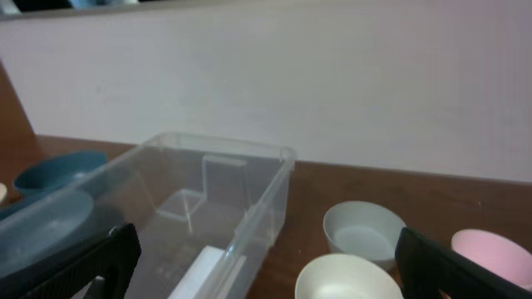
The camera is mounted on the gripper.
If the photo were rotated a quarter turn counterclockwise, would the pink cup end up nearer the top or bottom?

top

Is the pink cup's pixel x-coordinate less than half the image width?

no

